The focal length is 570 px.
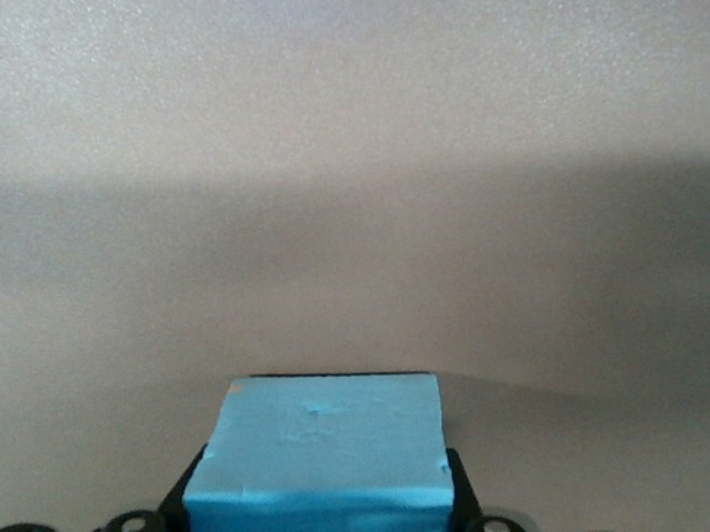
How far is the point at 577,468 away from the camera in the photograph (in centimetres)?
18.2

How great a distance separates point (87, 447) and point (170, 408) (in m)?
0.033

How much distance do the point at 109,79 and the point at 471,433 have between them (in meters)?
0.149

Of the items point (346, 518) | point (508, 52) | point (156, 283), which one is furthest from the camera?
point (156, 283)

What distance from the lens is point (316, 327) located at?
17.3cm

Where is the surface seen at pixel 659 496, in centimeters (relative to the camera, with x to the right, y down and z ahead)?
(10.1, 7.6, 18.4)

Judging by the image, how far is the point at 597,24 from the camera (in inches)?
5.82

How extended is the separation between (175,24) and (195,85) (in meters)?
0.016

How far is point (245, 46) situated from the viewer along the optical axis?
0.152 metres

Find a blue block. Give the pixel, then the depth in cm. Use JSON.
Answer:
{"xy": [319, 493], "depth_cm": 12.2}

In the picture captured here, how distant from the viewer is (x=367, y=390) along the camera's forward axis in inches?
6.43

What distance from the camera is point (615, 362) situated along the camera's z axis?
0.172 meters

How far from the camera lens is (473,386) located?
0.176 m

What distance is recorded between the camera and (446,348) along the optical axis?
173 millimetres

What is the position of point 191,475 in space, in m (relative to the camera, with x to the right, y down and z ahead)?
(-0.040, 0.051, 0.138)

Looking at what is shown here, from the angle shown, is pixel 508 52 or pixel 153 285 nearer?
pixel 508 52

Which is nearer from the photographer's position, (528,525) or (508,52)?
(508,52)

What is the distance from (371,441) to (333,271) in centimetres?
5.2
